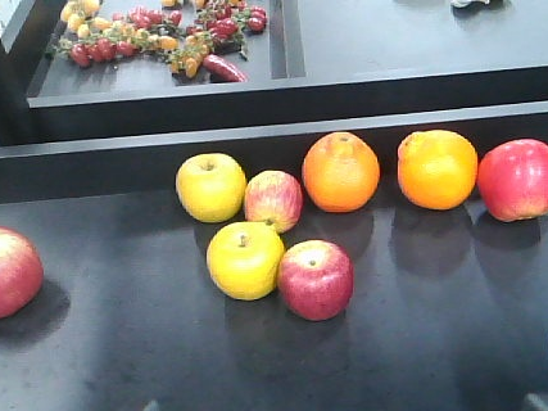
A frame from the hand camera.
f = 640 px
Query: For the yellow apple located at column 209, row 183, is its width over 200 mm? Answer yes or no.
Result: No
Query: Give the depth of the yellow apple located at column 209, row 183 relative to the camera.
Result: Roughly 0.704 m
